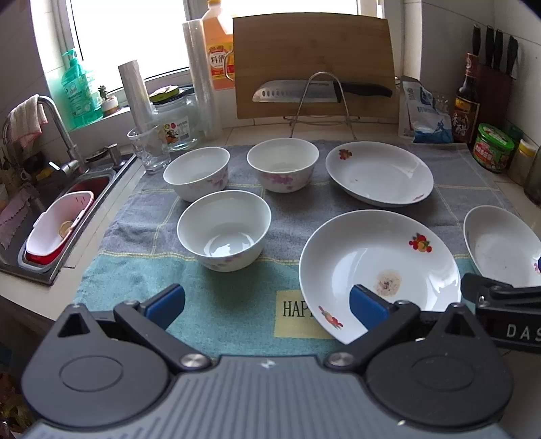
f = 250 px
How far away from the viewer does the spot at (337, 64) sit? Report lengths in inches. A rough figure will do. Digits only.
17
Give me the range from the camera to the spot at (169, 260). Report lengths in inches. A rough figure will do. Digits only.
12
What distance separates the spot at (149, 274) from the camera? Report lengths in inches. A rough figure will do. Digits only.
12
